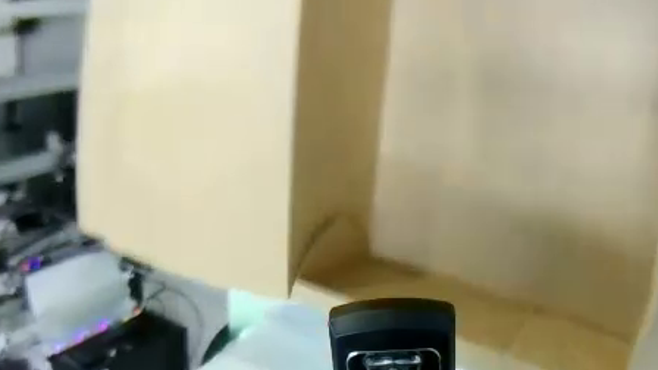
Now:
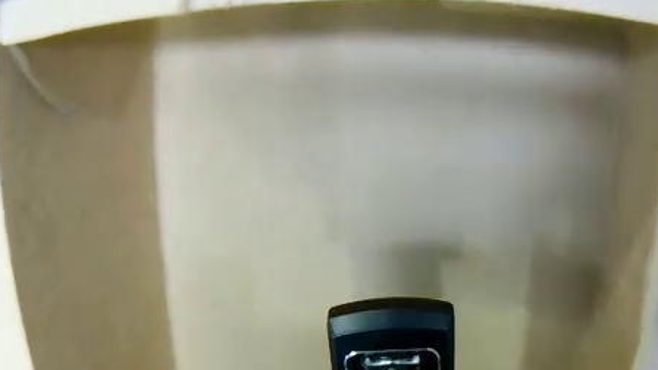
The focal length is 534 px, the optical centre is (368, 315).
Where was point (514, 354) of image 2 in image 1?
[638, 146]
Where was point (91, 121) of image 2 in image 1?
out of view
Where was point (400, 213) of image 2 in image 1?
[565, 33]
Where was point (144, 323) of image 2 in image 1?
[365, 95]
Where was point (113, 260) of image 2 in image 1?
[356, 39]
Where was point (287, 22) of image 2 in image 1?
out of view
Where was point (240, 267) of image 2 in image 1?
[445, 64]
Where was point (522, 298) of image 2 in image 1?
[646, 102]
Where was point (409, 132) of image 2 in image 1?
out of view
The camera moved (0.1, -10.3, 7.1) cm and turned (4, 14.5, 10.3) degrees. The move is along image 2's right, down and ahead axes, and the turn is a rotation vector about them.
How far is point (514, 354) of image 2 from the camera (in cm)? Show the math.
Same point in image 1: (638, 146)
Lens distortion: too large to triangulate
Depth by eye ≈ 20.5 cm
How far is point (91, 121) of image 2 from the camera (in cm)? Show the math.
Same point in image 1: out of view, so can't triangulate
Depth by eye ≈ 16.8 cm
